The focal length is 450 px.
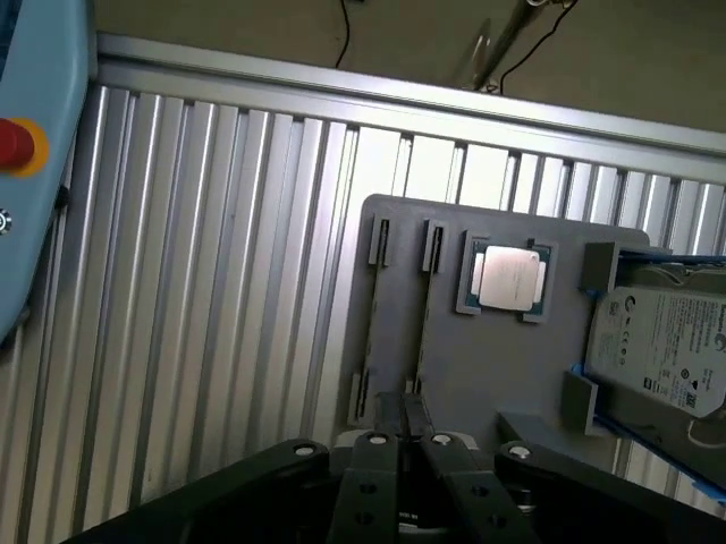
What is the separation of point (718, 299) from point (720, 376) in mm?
36

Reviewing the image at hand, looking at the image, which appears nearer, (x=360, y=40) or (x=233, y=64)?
(x=233, y=64)

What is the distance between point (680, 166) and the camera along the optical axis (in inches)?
12.75

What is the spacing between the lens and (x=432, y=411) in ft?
1.05

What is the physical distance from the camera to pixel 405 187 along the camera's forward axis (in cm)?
32.4

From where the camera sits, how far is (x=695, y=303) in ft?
0.73

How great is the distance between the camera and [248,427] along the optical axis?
0.33 meters

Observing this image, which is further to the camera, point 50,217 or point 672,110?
point 672,110

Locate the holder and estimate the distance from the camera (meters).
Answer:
(498, 363), 0.320 meters

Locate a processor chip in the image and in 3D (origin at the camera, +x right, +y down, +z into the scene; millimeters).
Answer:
[508,278], at (100, 1, 304)

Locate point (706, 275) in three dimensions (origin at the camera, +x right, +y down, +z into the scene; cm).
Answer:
(16.9, -0.1, 21.7)

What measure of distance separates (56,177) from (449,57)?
1.12m

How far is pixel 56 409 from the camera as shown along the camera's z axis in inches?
12.91

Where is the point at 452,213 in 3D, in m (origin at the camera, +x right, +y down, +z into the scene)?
(0.064, -0.045, 0.317)

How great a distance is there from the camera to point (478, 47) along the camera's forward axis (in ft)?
3.84

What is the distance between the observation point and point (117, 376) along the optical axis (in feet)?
1.07

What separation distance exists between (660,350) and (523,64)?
1154mm

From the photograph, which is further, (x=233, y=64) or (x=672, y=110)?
(x=672, y=110)

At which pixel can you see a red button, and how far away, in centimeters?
[18, 144], 26.7 centimeters

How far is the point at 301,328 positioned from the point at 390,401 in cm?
18.9
